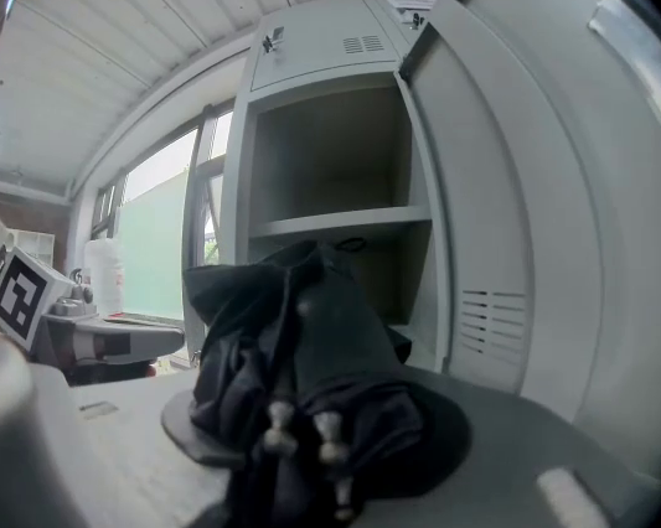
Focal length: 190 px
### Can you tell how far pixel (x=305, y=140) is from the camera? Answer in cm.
36.6 cm or so.

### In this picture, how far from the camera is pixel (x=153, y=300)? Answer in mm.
Roughly 1196 mm.

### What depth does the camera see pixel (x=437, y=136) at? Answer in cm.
About 18.4 cm from the camera.

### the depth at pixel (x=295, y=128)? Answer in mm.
Its depth is about 321 mm.

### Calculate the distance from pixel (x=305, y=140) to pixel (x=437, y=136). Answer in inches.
I get 11.2 in.

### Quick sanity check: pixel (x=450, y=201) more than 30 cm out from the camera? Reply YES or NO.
NO.

